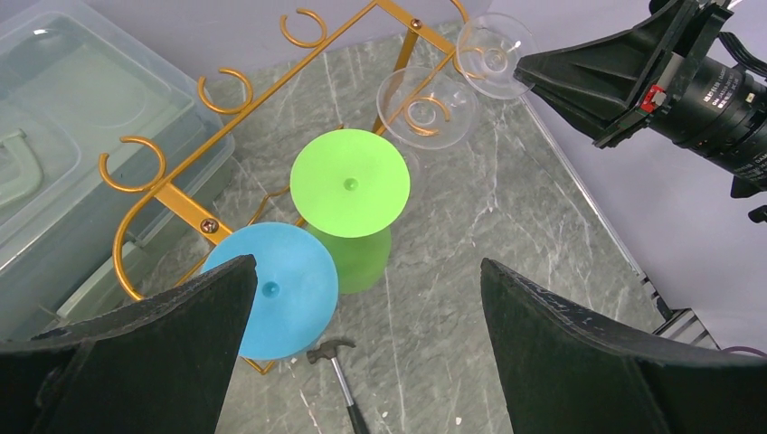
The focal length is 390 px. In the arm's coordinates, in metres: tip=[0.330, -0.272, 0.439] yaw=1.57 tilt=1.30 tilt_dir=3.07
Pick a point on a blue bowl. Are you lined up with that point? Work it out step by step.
Blue bowl: pixel (297, 289)
Spot straight below the gripper: (335, 303)
Gap right in the image ~ -0.021 m
Gap up in the image ~ 0.006 m
Image right, in the arm's axes = (cos(yaw), sin(yaw)) = (cos(1.57), sin(1.57)) = (0.001, 1.000)
Image up, in the arm's axes = (-sin(yaw), cos(yaw)) = (-1.000, 0.001)
Move = gap right * image right + gap up * image up = -0.021 * (0.001, 1.000) + 0.006 * (-1.000, 0.001) = (-0.006, -0.021) m
Target = tip + move = (0.330, -0.272) + (-0.006, -0.021) = (0.324, -0.293) m
Length of the move = sqrt((-0.006)**2 + (-0.021)**2) = 0.022 m
Lined up (within 0.02 m)? 0.022 >= 0.02, so no
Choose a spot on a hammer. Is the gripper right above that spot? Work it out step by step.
Hammer: pixel (326, 352)
Spot straight below the gripper: (335, 303)
Gap right in the image ~ 0.039 m, ignoring height (the point only appears left of the landing spot because of the viewpoint)
Gap up in the image ~ -0.001 m
Image right, in the arm's axes = (cos(yaw), sin(yaw)) = (cos(1.57), sin(1.57)) = (0.001, 1.000)
Image up, in the arm's axes = (-sin(yaw), cos(yaw)) = (-1.000, 0.001)
Move = gap right * image right + gap up * image up = 0.039 * (0.001, 1.000) + (-0.001) * (-1.000, 0.001) = (0.001, 0.039) m
Target = tip + move = (0.330, -0.272) + (0.001, 0.039) = (0.331, -0.233) m
Length of the move = sqrt(0.001**2 + 0.039**2) = 0.039 m
Lined up (within 0.02 m)? 0.039 >= 0.02, so no
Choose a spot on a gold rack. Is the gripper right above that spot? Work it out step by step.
Gold rack: pixel (161, 189)
Spot straight below the gripper: (335, 303)
Gap right in the image ~ -0.105 m
Gap up in the image ~ 0.063 m
Image right, in the arm's axes = (cos(yaw), sin(yaw)) = (cos(1.57), sin(1.57)) = (0.001, 1.000)
Image up, in the arm's axes = (-sin(yaw), cos(yaw)) = (-1.000, 0.001)
Move = gap right * image right + gap up * image up = -0.105 * (0.001, 1.000) + 0.063 * (-1.000, 0.001) = (-0.063, -0.105) m
Target = tip + move = (0.330, -0.272) + (-0.063, -0.105) = (0.267, -0.377) m
Length of the move = sqrt((-0.063)**2 + (-0.105)**2) = 0.122 m
Lined up (within 0.02 m)? 0.122 >= 0.02, so no
